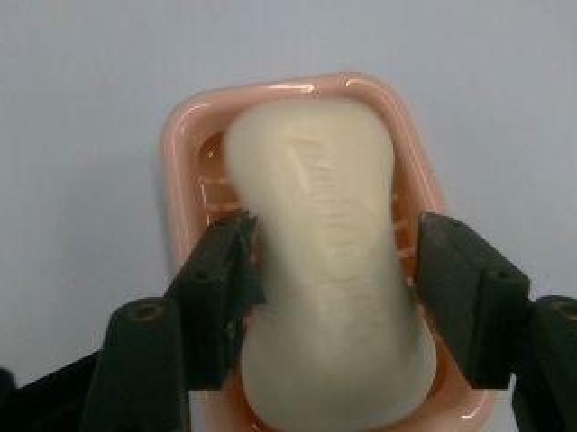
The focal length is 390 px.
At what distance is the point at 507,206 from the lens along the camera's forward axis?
162 millimetres

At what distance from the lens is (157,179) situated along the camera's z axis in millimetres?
149

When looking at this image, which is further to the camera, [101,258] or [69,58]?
[69,58]

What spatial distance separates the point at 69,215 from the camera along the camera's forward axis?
14.3 centimetres

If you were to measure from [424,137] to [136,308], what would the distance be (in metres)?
0.140

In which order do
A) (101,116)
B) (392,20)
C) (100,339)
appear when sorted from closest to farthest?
1. (100,339)
2. (101,116)
3. (392,20)

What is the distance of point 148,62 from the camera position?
0.535ft

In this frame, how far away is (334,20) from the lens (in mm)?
179

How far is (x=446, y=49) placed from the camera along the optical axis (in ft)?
0.595

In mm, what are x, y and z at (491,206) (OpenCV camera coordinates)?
(85, -4, 161)

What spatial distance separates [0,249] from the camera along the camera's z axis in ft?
0.452

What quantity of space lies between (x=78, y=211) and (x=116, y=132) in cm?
3.4

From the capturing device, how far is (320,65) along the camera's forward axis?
171 mm

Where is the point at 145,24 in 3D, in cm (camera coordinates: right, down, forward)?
(-6.1, -8.2, 16.8)

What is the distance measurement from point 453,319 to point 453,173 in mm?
101

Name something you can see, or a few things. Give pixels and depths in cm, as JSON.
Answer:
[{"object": "pink soap dish", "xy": [188, 135], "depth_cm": 12.9}]

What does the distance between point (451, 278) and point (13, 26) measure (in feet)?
0.626

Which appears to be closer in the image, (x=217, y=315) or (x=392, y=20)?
(x=217, y=315)
